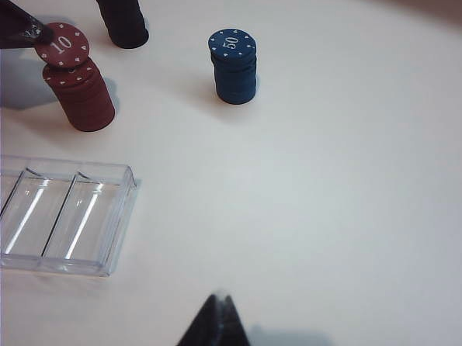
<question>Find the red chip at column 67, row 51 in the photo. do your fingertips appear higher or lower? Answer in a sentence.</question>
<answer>The fingertips are lower in the photo.</answer>
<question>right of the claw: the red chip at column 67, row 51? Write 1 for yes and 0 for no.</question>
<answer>0</answer>
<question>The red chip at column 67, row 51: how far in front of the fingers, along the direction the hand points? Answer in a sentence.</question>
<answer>The gripper's remaining advance to be level with the red chip at column 67, row 51 is 216 millimetres.</answer>
